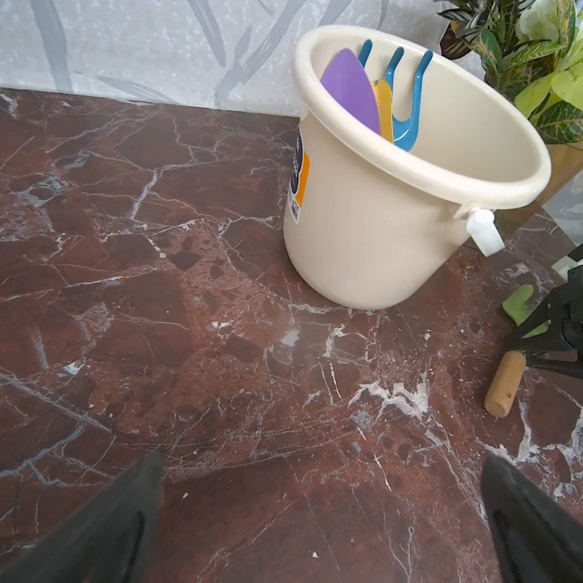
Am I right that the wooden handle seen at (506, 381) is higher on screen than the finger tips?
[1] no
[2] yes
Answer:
2
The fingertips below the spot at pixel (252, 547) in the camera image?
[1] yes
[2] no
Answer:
2
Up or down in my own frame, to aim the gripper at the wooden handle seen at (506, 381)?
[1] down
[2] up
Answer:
1
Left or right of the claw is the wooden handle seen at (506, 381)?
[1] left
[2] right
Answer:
2
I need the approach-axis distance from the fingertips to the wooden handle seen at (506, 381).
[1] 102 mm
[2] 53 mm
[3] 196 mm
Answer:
3
